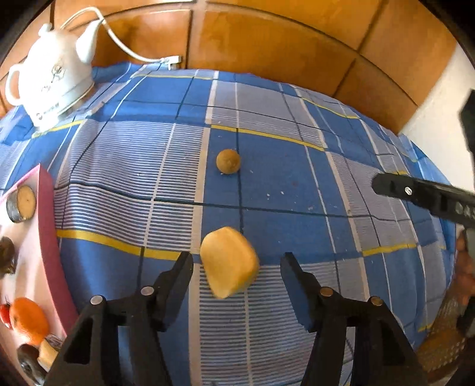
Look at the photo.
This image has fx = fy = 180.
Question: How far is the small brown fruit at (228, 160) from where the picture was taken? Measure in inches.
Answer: 6 inches

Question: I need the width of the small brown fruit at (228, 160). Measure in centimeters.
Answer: 2 centimeters

